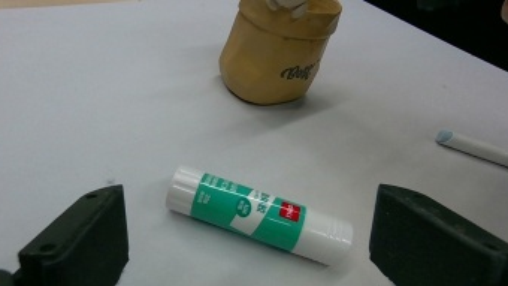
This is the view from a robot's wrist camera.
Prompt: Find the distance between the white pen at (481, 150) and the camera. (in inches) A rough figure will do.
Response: Somewhere near 11 in.

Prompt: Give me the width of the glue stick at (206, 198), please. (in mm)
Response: Something like 24 mm.

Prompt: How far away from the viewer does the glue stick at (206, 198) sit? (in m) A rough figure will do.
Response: 0.17 m.

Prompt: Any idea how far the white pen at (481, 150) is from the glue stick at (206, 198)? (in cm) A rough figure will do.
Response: 26 cm or so.

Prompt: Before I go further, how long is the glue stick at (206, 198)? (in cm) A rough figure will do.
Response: That's around 9 cm.

